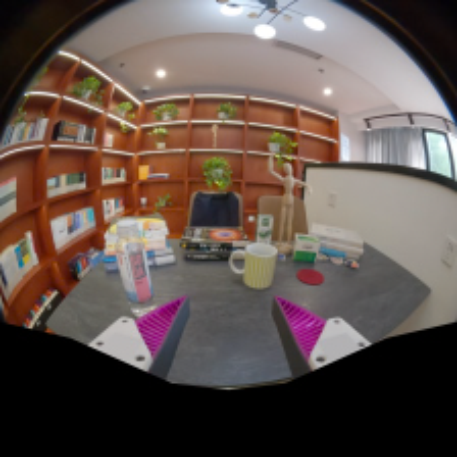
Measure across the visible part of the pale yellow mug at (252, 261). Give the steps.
Actual size ≈ 11.0 cm
Edges: (252, 243), (252, 286)
Apparent size = 286 - 243 = 43 px
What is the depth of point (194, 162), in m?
2.515
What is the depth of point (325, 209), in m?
1.177
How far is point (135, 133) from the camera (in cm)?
217.1
